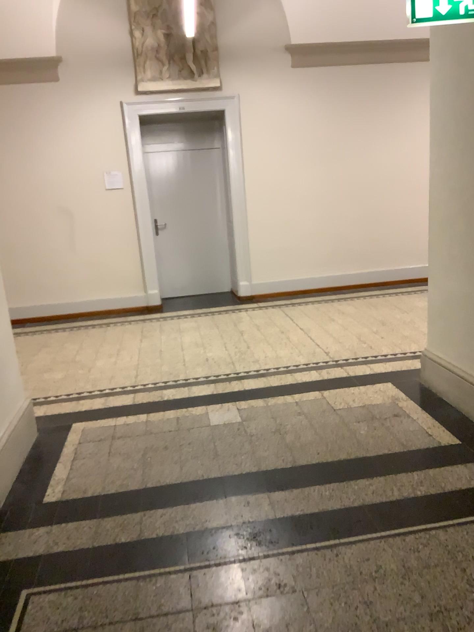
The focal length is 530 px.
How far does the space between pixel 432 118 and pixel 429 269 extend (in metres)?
0.93

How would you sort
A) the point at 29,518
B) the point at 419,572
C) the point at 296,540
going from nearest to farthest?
the point at 419,572
the point at 296,540
the point at 29,518

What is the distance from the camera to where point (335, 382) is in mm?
3865

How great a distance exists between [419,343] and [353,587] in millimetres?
3034

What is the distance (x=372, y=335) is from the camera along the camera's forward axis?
16.0ft

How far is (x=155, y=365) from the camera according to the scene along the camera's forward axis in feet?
14.9

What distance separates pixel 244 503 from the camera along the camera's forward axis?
8.10ft

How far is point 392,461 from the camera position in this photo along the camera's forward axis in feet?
9.00

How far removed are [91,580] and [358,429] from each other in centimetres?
170

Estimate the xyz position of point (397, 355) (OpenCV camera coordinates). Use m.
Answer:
(1.32, 0.38, 4.30)

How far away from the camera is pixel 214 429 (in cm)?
326

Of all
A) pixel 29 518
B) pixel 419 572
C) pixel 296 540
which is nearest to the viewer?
pixel 419 572

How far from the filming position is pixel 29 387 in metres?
4.20

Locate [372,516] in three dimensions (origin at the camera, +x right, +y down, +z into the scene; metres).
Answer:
(0.60, 0.91, 2.31)

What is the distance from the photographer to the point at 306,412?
3404 millimetres

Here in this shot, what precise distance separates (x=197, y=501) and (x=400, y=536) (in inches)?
36.6

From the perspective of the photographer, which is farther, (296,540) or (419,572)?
(296,540)

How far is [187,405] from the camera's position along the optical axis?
12.1ft

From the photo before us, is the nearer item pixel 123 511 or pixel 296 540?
pixel 296 540

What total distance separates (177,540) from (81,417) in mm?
1568

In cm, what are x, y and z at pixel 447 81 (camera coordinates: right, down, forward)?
(121, -130, 301)

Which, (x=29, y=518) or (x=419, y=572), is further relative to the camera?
(x=29, y=518)

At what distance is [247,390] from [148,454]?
3.49 ft
